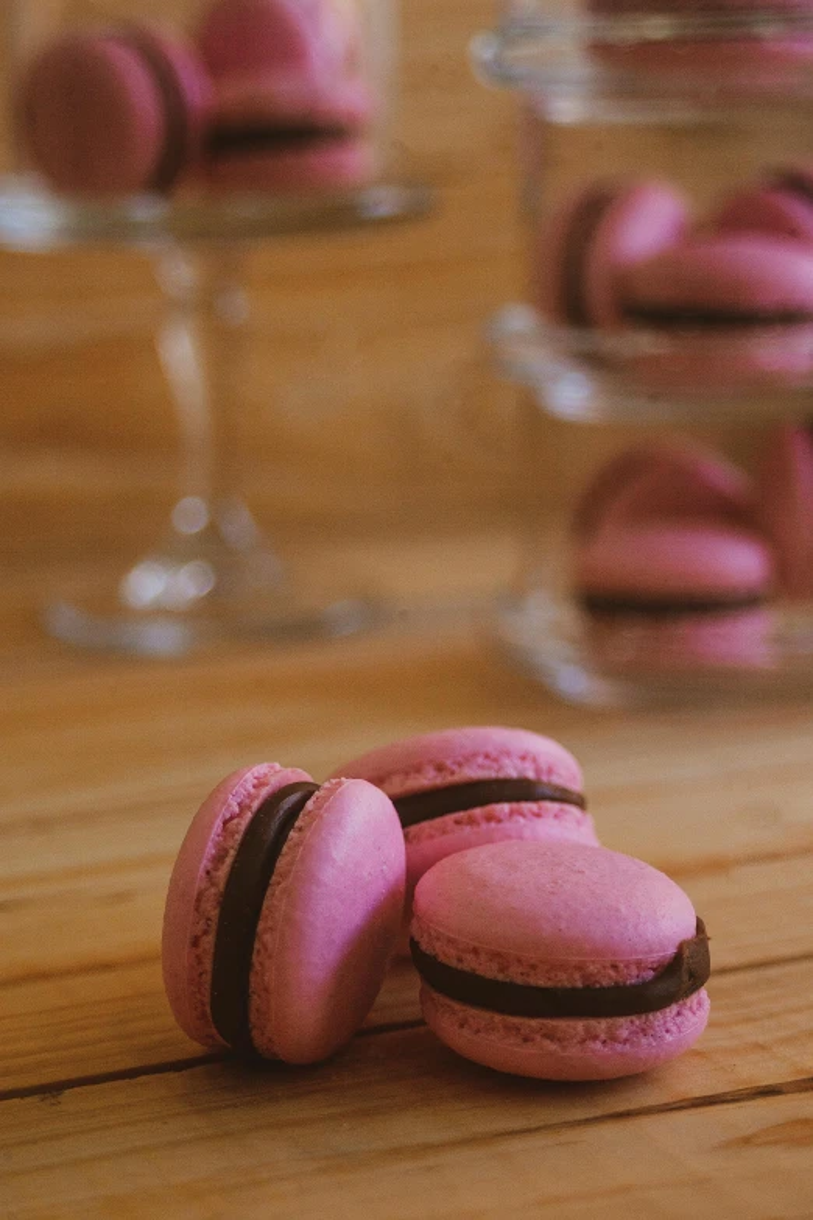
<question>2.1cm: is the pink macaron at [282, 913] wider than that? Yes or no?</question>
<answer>yes</answer>
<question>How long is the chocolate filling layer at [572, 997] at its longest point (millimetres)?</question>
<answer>41</answer>
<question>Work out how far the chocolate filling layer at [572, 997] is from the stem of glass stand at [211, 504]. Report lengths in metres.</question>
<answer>0.412</answer>
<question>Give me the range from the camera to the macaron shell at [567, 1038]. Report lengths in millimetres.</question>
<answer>400</answer>
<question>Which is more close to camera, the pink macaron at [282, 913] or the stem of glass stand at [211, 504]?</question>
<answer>pink macaron</answer>
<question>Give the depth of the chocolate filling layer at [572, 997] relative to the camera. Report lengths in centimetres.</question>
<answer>39.8</answer>
